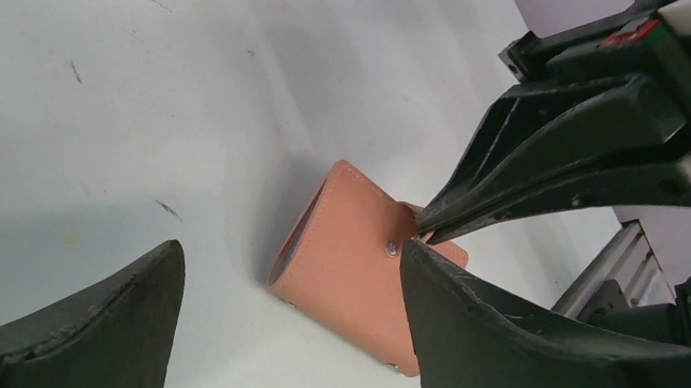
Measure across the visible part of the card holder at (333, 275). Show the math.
Actual size ≈ 8.0 cm
Edges: (335, 331), (415, 206)
Apparent size = √((415 - 335)² + (331 - 206)²) = 148 px
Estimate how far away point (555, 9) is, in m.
0.665
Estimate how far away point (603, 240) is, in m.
0.545
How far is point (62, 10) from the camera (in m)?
0.204
